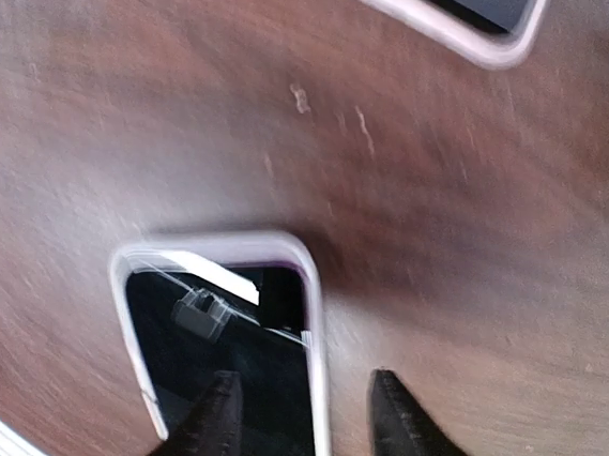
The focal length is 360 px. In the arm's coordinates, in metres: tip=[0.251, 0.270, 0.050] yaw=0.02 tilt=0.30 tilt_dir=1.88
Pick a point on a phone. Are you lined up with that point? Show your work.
Phone: at (221, 310)
Where the gripper would land: (313, 330)
Gap right in the image ≈ -0.034 m
Gap up in the image ≈ 0.008 m
Image right, in the arm's axes = (cos(yaw), sin(yaw)) = (cos(0.02), sin(0.02)) = (1.000, 0.020)
Image up, in the arm's axes = (-sin(yaw), cos(yaw)) = (-0.020, 1.000)
Move = gap right · image right + gap up · image up = -0.034 · (1.000, 0.020) + 0.008 · (-0.020, 1.000) = (-0.034, 0.007) m
Target = tip + move = (0.251, 0.270) + (-0.034, 0.007) = (0.217, 0.277) m
Length of the move = √((-0.034)² + 0.007²) = 0.035 m
Lined up (within 0.02 m)? 0.035 ≥ 0.02, so no
